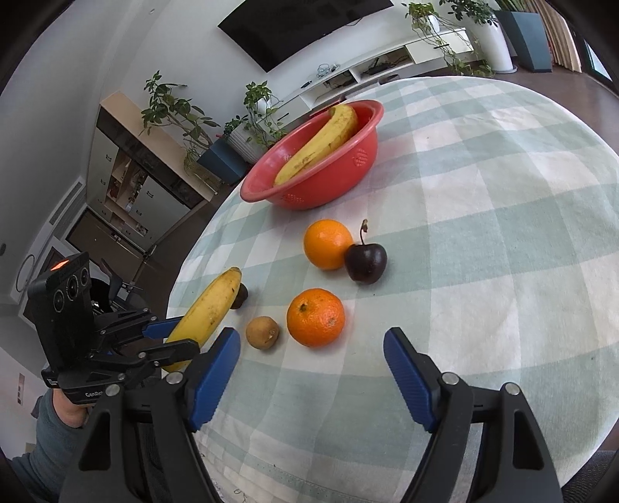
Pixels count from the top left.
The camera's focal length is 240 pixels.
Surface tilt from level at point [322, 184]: 66°
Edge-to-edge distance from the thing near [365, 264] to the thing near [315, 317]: 1.7 centimeters
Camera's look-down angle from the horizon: 36°
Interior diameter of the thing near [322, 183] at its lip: 18.3 centimeters
